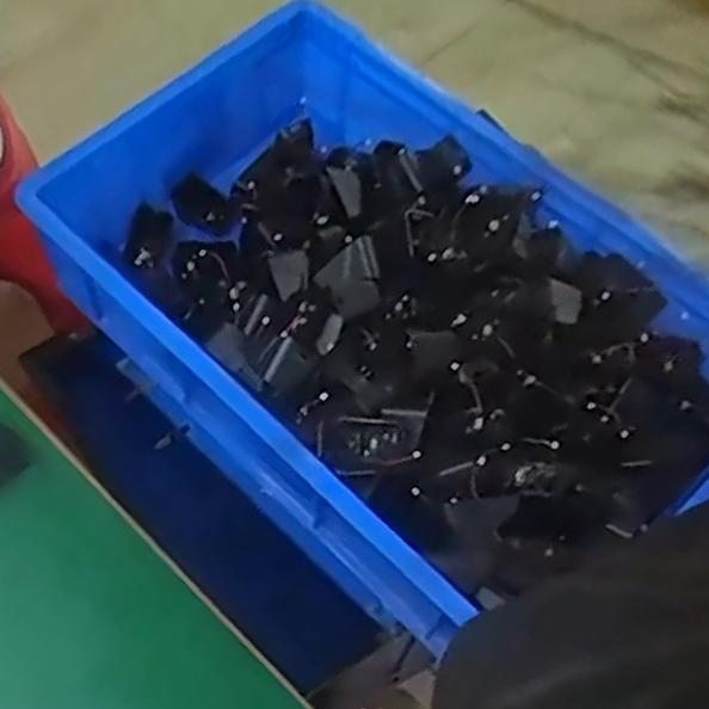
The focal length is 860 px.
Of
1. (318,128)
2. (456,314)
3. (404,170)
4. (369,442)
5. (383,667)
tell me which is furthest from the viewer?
(383,667)

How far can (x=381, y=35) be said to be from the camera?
6.058 feet

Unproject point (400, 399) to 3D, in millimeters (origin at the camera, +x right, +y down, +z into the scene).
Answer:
(37, 38, 719)

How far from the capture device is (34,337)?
107.2 centimetres

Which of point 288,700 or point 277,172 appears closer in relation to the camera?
point 288,700

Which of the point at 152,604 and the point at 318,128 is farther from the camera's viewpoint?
the point at 318,128

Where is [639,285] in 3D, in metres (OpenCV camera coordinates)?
(0.260, -0.059, 0.854)

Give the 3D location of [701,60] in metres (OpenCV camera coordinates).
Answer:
(0.535, -0.451, 1.512)

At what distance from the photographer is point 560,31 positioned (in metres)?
1.61

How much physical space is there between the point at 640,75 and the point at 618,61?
3.05 inches

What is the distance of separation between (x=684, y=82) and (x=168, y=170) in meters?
1.01

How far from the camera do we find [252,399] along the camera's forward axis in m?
0.72

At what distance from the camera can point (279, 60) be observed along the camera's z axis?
0.95 metres

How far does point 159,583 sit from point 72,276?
47.2 cm

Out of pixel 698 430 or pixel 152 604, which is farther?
pixel 698 430

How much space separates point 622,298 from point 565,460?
162 mm

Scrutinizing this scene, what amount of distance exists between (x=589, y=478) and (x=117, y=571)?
1.419 ft

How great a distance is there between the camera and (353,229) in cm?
85.7

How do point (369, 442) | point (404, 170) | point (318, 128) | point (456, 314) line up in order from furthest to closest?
point (318, 128) → point (404, 170) → point (456, 314) → point (369, 442)

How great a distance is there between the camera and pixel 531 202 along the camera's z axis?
0.85 metres

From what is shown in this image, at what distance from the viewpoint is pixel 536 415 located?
0.74 m

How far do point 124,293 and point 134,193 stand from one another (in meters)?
0.19

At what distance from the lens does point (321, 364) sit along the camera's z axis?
73.6cm
